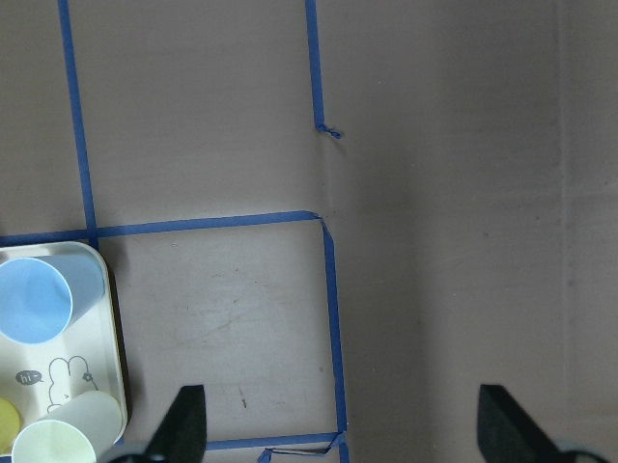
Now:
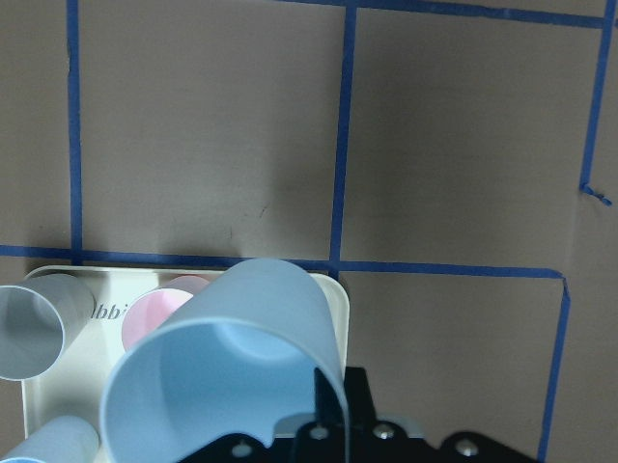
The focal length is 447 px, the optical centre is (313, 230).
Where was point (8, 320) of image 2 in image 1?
out of view
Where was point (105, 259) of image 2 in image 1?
out of view
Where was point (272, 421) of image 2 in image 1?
out of view
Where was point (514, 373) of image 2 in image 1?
[289, 324]
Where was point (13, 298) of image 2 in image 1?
out of view
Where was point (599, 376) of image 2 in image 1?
[384, 318]
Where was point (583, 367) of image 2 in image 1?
[364, 310]
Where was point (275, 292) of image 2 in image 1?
out of view
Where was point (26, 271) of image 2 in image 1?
out of view
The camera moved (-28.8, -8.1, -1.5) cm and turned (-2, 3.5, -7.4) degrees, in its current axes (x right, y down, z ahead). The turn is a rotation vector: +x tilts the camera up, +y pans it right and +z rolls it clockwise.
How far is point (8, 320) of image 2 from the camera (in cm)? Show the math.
In image 1: out of view, so can't triangulate
Estimated depth: about 38.9 cm
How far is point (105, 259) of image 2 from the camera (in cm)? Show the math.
In image 1: out of view, so can't triangulate
Estimated depth: about 43.4 cm
